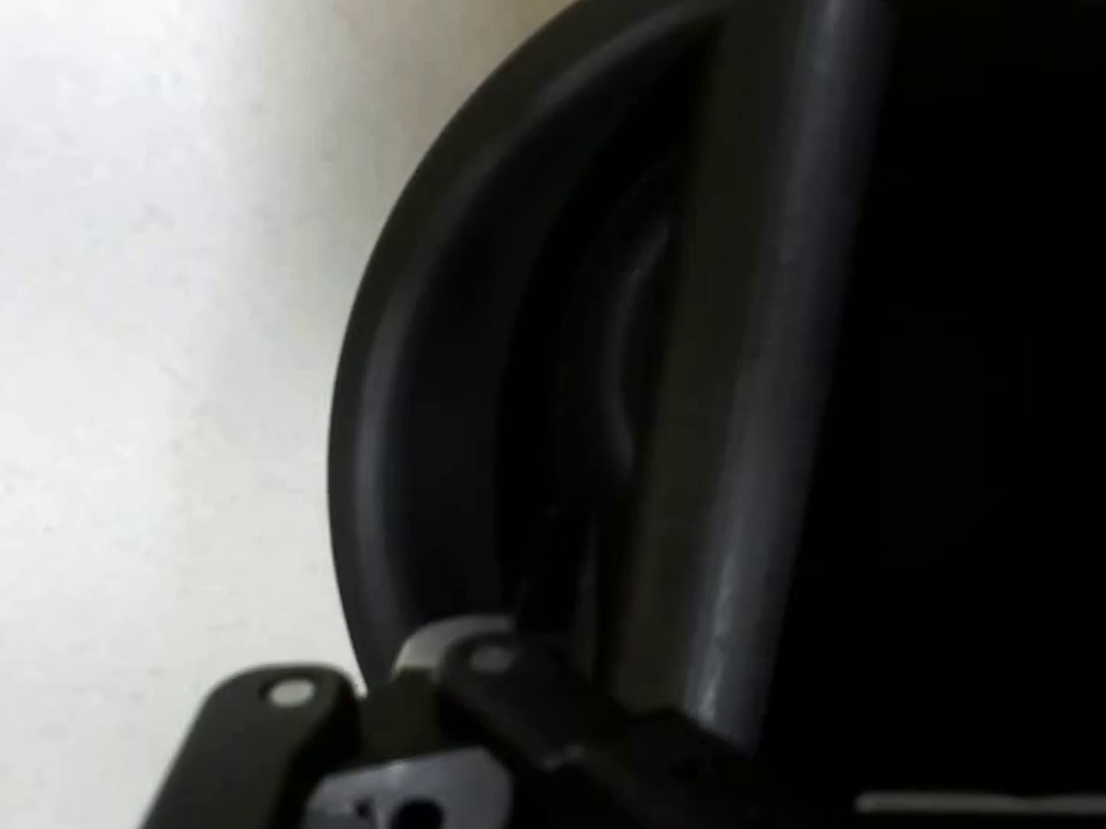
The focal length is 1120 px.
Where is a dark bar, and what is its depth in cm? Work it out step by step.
Location: (790, 107)
Edges: (665, 343), (829, 373)
Size in pixels = √((829 - 665)² + (373 - 343)²) = 167 px
Actual size ≈ 2.4 cm
Distance = focal length × actual size / size in pixels = 1120 × 2.4 / 167 = 16.1 cm
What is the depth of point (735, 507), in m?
0.163
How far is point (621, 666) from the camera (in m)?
0.174
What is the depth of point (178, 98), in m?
0.293
